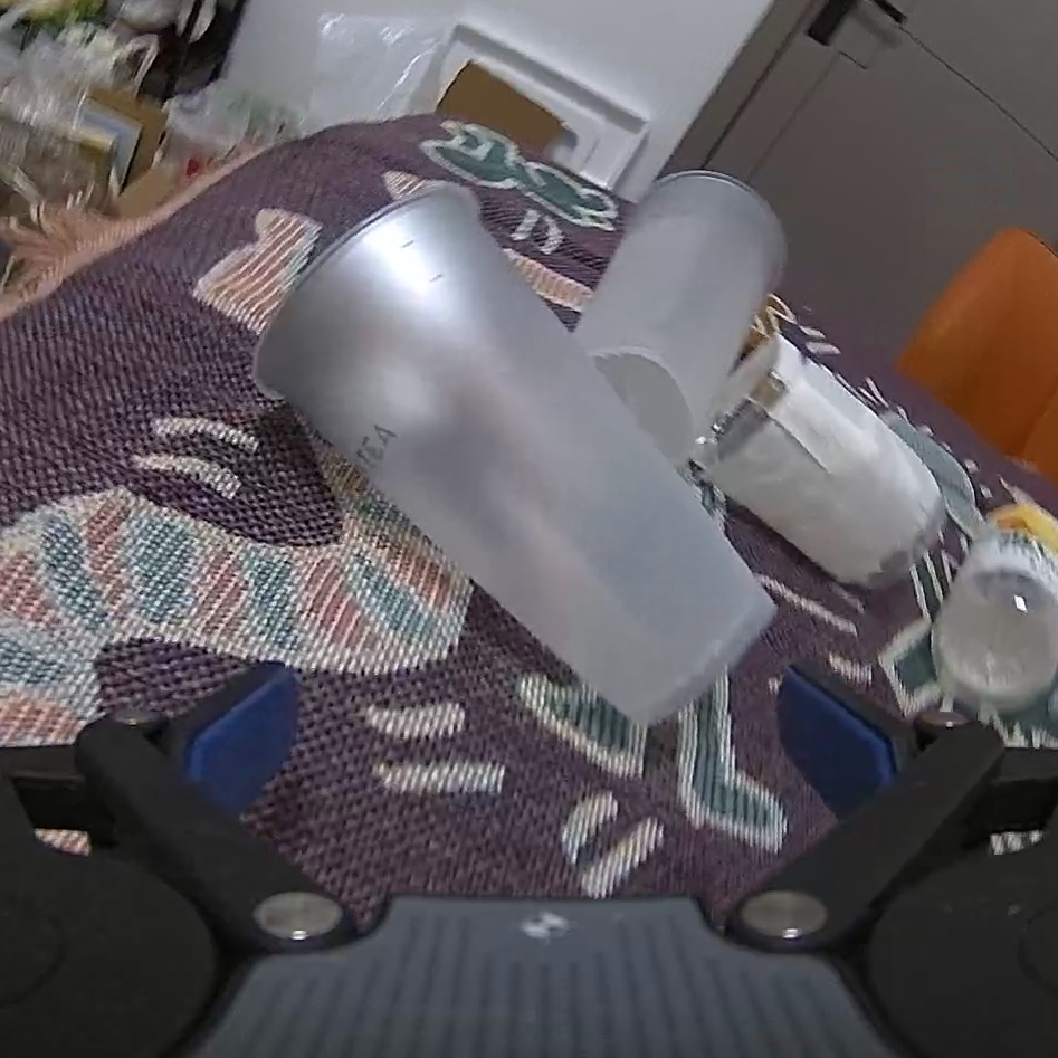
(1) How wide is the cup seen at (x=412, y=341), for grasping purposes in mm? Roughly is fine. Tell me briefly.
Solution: 64 mm
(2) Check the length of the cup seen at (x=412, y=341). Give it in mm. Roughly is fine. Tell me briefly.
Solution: That's around 150 mm.
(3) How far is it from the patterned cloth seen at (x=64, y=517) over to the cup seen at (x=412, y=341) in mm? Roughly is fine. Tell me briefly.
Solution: It's about 100 mm.
